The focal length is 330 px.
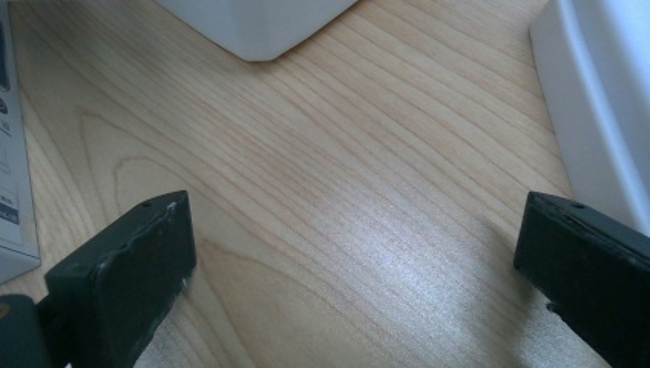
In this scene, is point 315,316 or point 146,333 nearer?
point 146,333

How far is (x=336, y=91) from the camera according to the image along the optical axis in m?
0.127

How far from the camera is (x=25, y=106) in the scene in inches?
4.91

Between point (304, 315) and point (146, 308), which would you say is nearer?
point (146, 308)

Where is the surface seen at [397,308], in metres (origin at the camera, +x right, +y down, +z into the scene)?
(0.020, 0.035, 0.092)

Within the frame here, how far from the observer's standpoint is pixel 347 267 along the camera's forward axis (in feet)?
0.319

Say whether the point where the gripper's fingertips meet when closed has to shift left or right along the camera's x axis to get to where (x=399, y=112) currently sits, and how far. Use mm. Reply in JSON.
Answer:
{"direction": "right", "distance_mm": 19}

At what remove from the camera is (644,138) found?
0.291 feet

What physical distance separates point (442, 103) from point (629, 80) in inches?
2.06

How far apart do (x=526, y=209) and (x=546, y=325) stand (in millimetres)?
36

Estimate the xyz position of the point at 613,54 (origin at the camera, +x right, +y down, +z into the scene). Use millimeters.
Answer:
(88, -39, 101)

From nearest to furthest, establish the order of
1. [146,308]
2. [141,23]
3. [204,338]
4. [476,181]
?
[146,308] → [204,338] → [476,181] → [141,23]

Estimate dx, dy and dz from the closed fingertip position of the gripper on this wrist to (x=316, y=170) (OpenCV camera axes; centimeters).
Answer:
(-1.1, -1.1, -0.1)

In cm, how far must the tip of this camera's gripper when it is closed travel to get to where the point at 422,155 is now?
2.9

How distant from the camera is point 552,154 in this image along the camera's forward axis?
0.113 metres

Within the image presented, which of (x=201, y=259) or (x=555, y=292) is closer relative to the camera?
(x=555, y=292)

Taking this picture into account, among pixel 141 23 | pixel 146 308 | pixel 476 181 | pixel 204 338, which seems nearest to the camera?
pixel 146 308

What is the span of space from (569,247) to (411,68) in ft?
0.289

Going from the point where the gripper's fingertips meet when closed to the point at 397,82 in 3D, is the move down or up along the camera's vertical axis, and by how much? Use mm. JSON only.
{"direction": "up", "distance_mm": 46}

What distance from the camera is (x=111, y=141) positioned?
117 mm

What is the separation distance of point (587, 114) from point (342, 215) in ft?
0.271

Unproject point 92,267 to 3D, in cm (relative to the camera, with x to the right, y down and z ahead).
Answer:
(-3.7, 1.3, 5.3)

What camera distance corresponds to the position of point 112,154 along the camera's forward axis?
11.5 centimetres

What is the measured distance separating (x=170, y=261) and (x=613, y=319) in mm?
88

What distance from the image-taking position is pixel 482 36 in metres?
0.140

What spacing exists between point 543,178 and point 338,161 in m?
0.068

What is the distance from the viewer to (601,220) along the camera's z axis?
68 mm
